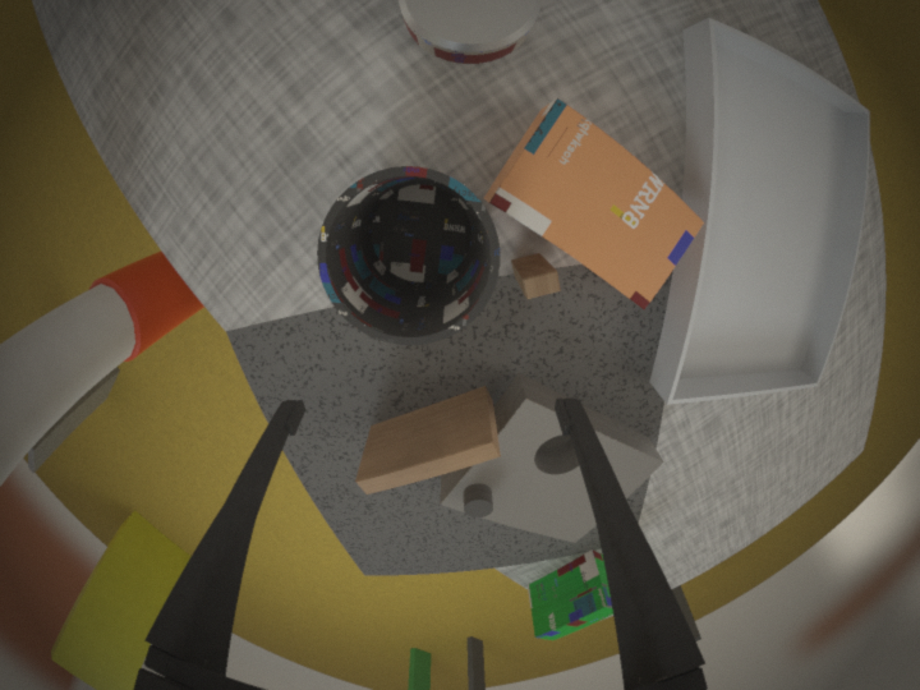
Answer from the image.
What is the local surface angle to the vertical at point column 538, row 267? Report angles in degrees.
0 deg
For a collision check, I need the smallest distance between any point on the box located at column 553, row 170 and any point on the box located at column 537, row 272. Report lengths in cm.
1.2 centimeters
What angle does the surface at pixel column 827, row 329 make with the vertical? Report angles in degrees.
0 deg
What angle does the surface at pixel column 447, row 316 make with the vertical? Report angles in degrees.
1 deg
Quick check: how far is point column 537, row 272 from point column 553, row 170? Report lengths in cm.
6.1 centimeters
